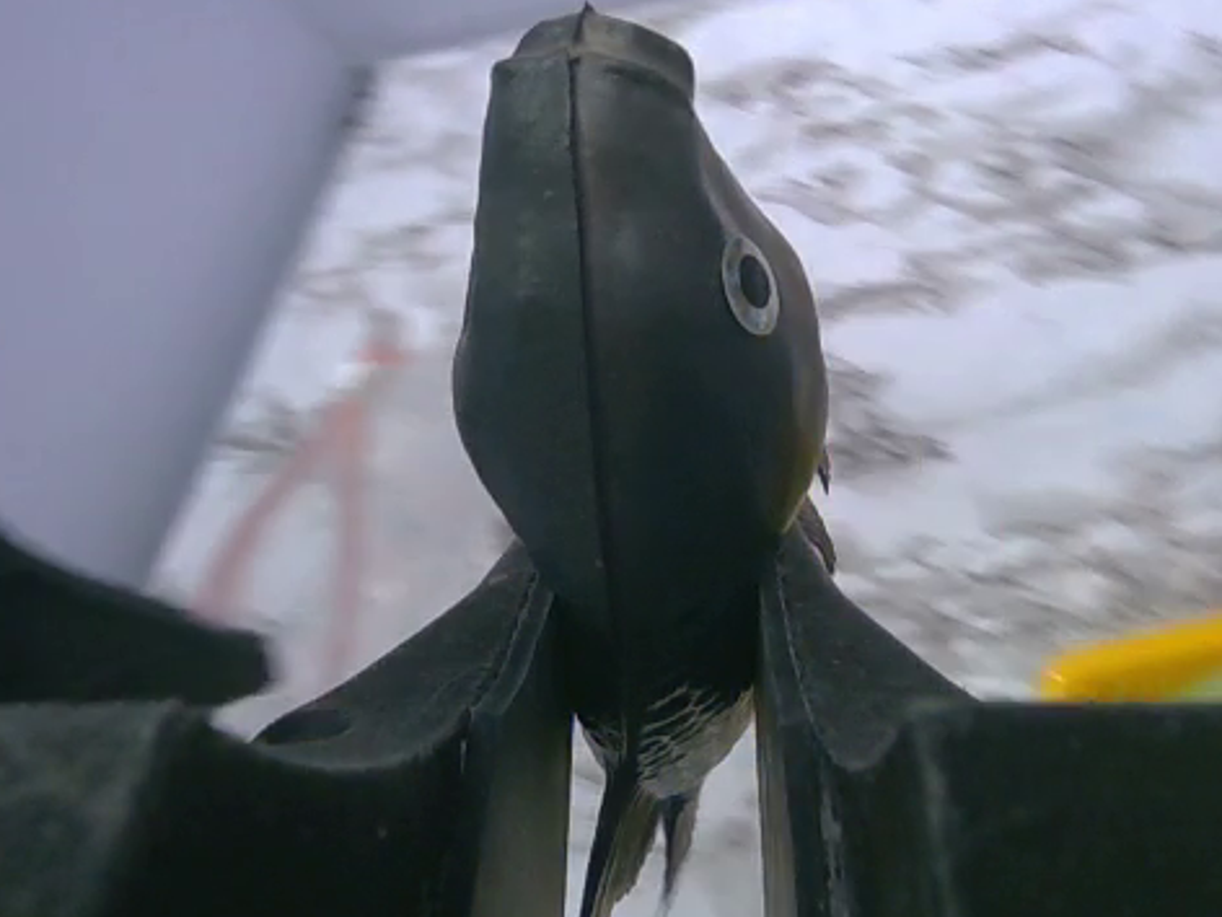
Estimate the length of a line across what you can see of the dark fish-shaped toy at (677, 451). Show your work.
Real size ≈ 3.8 cm
Edges: (493, 496), (826, 416)
Size in the image = sqrt((826 - 493)^2 + (496 - 416)^2) = 342 px
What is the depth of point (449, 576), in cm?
59.8
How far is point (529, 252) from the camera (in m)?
0.092
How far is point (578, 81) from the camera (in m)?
0.090
